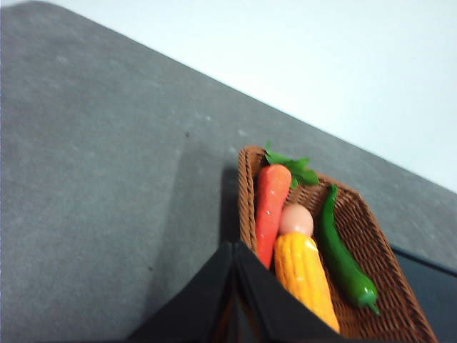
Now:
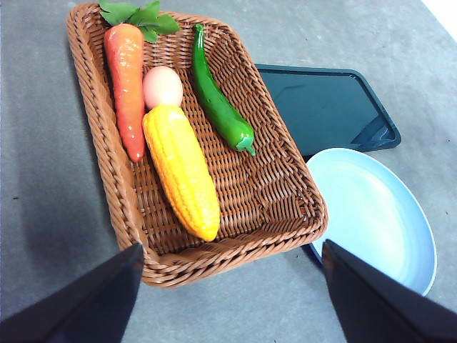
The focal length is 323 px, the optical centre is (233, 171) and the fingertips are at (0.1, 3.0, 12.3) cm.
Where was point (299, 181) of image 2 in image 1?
out of view
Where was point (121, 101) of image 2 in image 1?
[262, 219]
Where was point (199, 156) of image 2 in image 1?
[326, 289]
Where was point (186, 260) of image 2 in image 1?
out of view
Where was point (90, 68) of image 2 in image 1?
[251, 185]
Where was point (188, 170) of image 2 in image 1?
[316, 298]
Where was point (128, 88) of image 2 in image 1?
[270, 211]
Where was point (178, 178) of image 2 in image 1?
[304, 301]
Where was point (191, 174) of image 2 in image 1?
[318, 302]
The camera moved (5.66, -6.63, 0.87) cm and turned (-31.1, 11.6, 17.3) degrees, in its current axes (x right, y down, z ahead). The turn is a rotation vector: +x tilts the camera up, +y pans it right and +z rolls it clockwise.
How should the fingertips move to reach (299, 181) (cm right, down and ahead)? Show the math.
Match in image 1: out of view, so can't triangulate
Depth by eye ≈ 33.7 cm
Right of the camera = (x − centre x) × depth ÷ focal length = (299 − 233) × 33.7 ÷ 323 = 6.9 cm
Down from the camera = (y − centre y) × depth ÷ focal length = (181 − 171) × 33.7 ÷ 323 = 1.0 cm
From the fingertips = (right, down, depth) − fingertips = (6.9, 1.0, 33.7) − (0.1, 3.0, 12.3) = (6.8, -2.0, 21.4) cm
Between the fingers? no
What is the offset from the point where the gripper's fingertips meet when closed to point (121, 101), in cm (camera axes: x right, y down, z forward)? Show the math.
Match in image 1: (262, 219)
Lens distortion: small
With the camera's turn undone = (262, 219) rotated by (31.1, -11.6, -17.3) degrees = (181, 37)
Shift in y = 37 − 101 = -64 px
Pixels from centre = 37 − 171 = -134 px
Depth = (focal length × move down − pixels from centre × move ahead) ÷ shift = (323 × (-6.63) − (-134) × 0.87) ÷ (-64) = (-2141.49 − (-116.58)) ÷ (-64) = -2024.91 ÷ (-64) = 31.6 cm
Right of the camera = (x − centre x) × depth ÷ focal length = (121 − 233) × 31.6 ÷ 323 = -11.0 cm
Down from the camera = (y − centre y) × depth ÷ focal length = (101 − 171) × 31.6 ÷ 323 = -6.8 cm
From the fingertips = (right, down, depth) − fingertips = (-11.0, -6.8, 31.6) − (0.1, 3.0, 12.3) = (-11.1, -9.8, 19.3) cm
Between the fingers? no
